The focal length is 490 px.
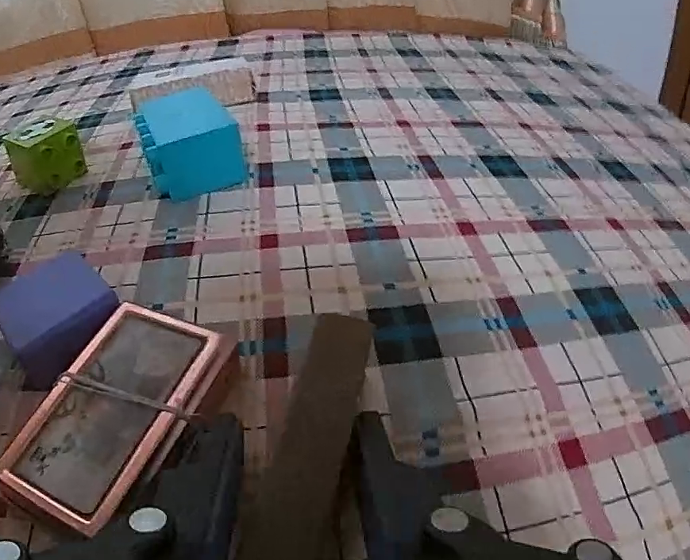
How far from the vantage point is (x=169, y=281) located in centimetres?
17.6

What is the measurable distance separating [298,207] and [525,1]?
0.473 meters

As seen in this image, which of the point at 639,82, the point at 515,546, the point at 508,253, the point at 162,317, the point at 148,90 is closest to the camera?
the point at 515,546

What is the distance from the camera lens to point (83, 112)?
1.046 feet

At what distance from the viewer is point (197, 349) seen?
5.21 inches

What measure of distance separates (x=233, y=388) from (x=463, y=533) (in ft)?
0.293

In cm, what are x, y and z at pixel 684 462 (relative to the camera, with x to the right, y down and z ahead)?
(11.2, 5.6, 12.1)

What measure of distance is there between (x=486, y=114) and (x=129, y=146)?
0.758 feet

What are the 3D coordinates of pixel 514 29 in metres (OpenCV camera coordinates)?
(0.205, -0.292, 0.494)

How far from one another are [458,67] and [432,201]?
22.9 centimetres

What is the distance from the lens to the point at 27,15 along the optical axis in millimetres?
384

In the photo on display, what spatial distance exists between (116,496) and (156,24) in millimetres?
485

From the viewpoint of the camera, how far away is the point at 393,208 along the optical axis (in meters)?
0.216

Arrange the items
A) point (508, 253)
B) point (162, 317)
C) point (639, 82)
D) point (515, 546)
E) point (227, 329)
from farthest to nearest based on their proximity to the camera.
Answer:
1. point (639, 82)
2. point (508, 253)
3. point (227, 329)
4. point (162, 317)
5. point (515, 546)

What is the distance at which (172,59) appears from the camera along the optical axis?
0.405m

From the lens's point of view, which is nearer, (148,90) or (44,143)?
(44,143)

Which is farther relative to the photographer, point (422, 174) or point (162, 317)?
point (422, 174)

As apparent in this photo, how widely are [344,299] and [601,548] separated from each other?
0.122 meters

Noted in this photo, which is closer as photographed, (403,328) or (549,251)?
(403,328)

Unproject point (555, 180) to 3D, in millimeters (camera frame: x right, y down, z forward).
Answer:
(116, -55, 246)

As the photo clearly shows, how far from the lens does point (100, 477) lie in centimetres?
9.9

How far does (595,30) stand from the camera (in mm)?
543

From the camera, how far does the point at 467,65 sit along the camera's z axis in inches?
15.52
